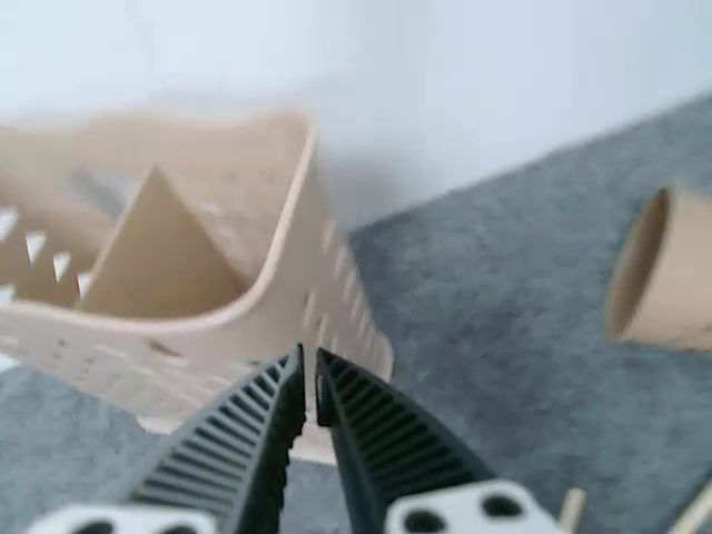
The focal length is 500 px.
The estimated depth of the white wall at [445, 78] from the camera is 27.2 cm.
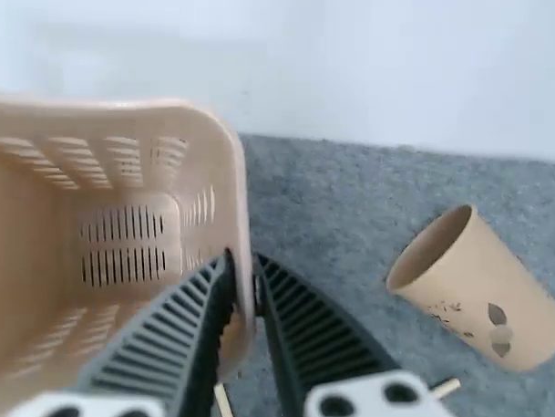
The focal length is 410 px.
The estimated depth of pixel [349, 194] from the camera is 29.8 cm.
